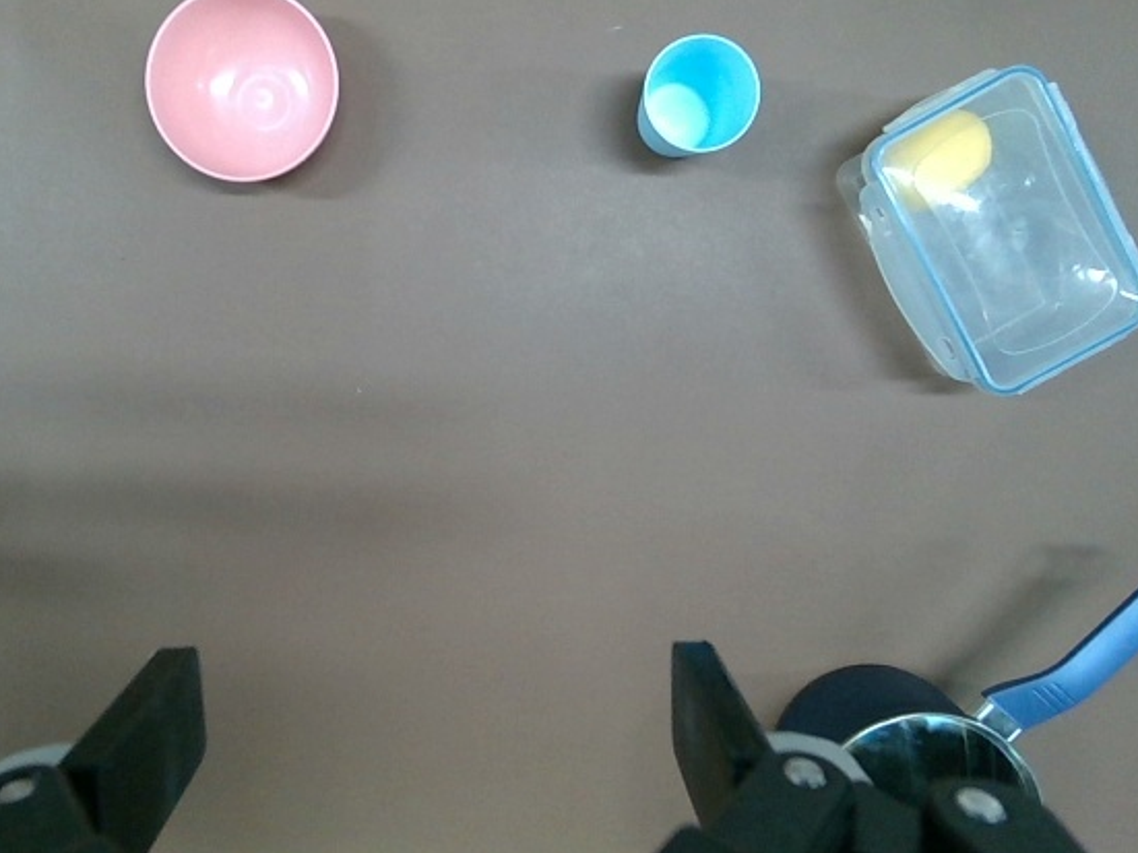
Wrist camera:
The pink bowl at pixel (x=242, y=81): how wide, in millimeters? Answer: 130 millimeters, roughly.
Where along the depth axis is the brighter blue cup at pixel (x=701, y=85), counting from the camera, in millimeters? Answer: About 582 millimeters.
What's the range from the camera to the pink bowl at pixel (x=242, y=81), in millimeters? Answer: Close to 582 millimeters.
